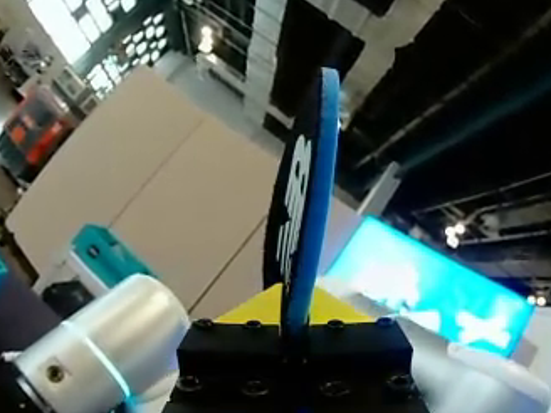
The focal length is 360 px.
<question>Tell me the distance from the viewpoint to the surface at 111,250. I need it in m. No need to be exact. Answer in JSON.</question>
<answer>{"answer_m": 1.6}</answer>
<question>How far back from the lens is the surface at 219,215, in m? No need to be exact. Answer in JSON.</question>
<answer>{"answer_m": 2.2}</answer>
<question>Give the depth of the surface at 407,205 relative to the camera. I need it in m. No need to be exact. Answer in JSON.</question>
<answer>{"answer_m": 8.7}</answer>
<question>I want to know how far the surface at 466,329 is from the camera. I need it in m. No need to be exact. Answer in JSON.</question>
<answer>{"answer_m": 1.5}</answer>
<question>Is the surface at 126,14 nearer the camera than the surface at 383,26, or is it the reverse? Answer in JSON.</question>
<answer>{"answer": "surface at 383,26"}</answer>
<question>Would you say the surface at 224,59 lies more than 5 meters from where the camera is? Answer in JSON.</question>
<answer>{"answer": true}</answer>
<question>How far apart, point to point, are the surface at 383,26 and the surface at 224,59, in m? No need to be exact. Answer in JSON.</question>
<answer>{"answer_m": 4.9}</answer>
